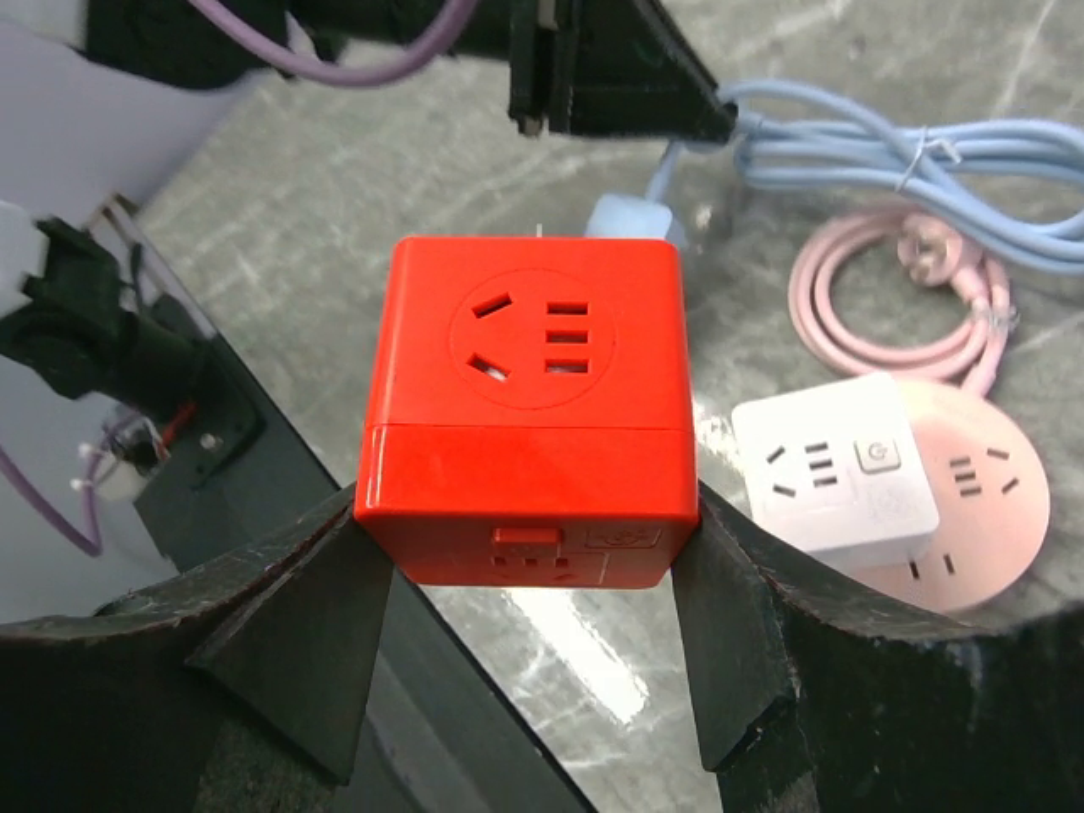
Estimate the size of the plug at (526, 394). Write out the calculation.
True size ≈ 7.2 cm
Edges: (526, 237), (526, 585)
Size in pixels = 585 - 237 = 348 px
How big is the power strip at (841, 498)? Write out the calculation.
True size ≈ 6.7 cm
Edges: (816, 386), (857, 568)
Size in pixels = √((857 - 816)² + (568 - 386)²) = 187 px
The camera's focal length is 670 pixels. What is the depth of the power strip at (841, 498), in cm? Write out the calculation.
Distance from the camera = focal length · true size / size in pixels = 670 · 6.7 / 187 = 24.0 cm
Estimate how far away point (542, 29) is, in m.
0.28
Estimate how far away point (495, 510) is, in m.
0.11
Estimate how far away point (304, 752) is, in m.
0.10
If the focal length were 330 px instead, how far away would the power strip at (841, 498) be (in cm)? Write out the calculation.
Distance from the camera = focal length · true size / size in pixels = 330 · 6.7 / 187 = 11.8 cm
